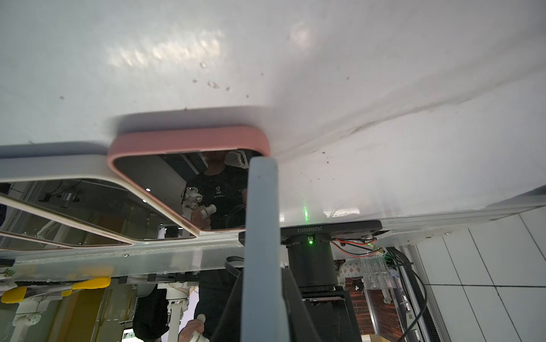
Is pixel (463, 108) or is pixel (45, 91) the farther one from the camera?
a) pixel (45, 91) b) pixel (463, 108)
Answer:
b
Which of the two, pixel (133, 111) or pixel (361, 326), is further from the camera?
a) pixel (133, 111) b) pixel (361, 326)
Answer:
b
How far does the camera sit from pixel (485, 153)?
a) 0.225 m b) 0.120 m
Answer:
b
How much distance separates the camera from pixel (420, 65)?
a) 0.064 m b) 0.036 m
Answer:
a
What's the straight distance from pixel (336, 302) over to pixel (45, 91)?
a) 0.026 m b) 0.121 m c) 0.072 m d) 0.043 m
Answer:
b
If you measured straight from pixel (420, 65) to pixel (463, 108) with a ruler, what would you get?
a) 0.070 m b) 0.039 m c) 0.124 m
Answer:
b
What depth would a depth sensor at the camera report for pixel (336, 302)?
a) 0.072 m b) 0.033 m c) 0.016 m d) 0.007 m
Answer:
a
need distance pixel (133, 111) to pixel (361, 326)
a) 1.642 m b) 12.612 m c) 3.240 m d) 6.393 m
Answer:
c
